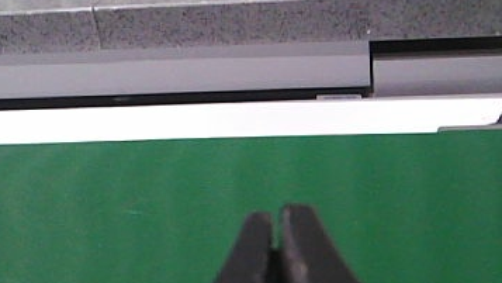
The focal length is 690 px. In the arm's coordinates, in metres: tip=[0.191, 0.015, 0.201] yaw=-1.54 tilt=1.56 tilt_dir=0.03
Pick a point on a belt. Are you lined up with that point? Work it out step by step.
Belt: at (111, 233)
Where the gripper would land if lowered vertically: below the image
Error right in the image ≈ -0.095 m
Error up in the image ≈ 0.185 m
Image right, in the arm's axes = (cos(yaw), sin(yaw)) = (cos(-1.54), sin(-1.54)) = (0.031, -1.000)
Image up, in the arm's axes = (-sin(yaw), cos(yaw)) = (1.000, 0.031)
Move = error right × image right + error up × image up = -0.095 × (0.031, -1.000) + 0.185 × (1.000, 0.031) = (0.182, 0.101) m
New position = tip + move = (0.191, 0.015) + (0.182, 0.101) = (0.373, 0.116) m
Length of the move = √(0.182² + 0.101²) = 0.208 m
Lined up (within 0.02 m)? 0.208 ≥ 0.02, so no
